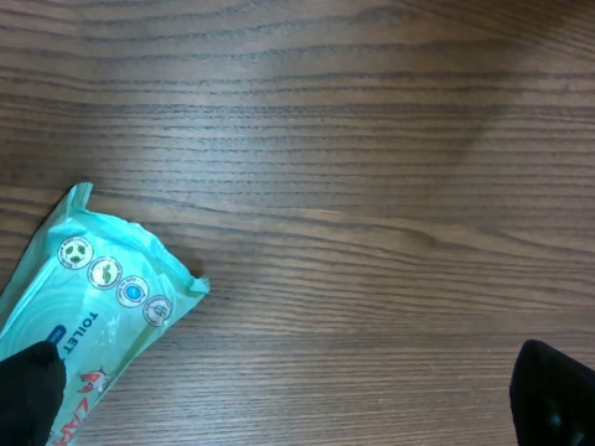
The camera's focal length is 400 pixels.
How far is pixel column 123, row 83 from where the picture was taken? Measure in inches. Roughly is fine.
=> I'd say 7 in.
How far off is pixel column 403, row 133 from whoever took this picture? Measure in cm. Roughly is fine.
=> That's 24 cm.
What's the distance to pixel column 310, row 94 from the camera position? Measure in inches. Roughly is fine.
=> Maybe 9 in.
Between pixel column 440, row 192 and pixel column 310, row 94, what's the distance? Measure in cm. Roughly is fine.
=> About 10 cm apart.
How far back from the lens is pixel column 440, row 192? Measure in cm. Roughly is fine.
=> Looks like 26 cm.
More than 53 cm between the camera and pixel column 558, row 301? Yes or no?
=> no
